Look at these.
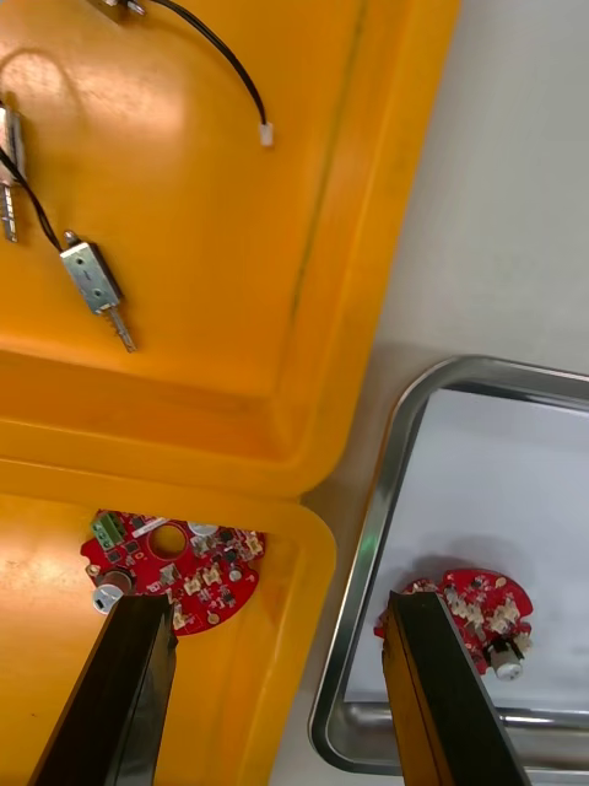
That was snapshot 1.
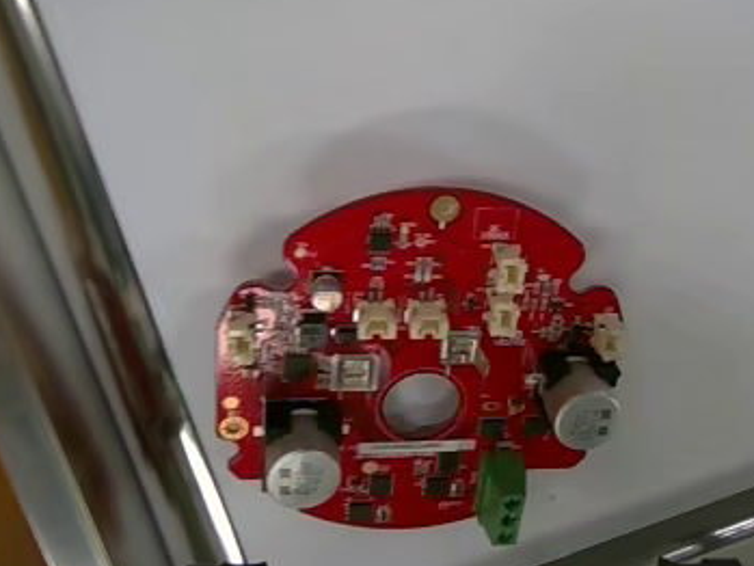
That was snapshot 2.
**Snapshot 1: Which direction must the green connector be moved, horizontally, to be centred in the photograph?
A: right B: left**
A

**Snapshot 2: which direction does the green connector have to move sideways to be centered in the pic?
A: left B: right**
A

